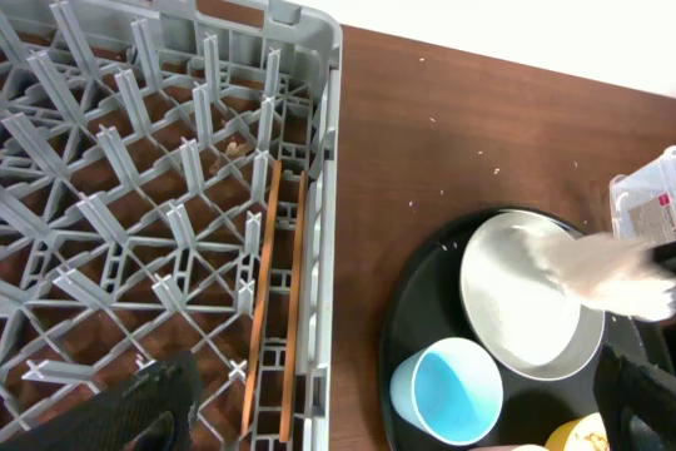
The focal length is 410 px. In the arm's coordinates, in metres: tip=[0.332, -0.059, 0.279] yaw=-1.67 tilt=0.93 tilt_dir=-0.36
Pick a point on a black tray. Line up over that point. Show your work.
Black tray: pixel (426, 317)
Going straight down, the gripper lands at: (288, 398)
Offset right in the image ≈ 0.129 m
Offset up in the image ≈ 0.080 m
Image right, in the arm's axes = (cos(yaw), sin(yaw)) = (cos(-1.67), sin(-1.67)) = (-0.099, -0.995)
Image up, in the arm's axes = (-sin(yaw), cos(yaw)) = (0.995, -0.099)
Move = offset right · image right + offset up · image up = 0.129 · (-0.099, -0.995) + 0.080 · (0.995, -0.099) = (0.067, -0.136) m
Goal = tip + move = (0.332, -0.059) + (0.067, -0.136) = (0.399, -0.195) m
Distance to move = √(0.067² + (-0.136)²) = 0.152 m
Lined up to begin with (within 0.02 m)? 0.152 ≥ 0.02, so no
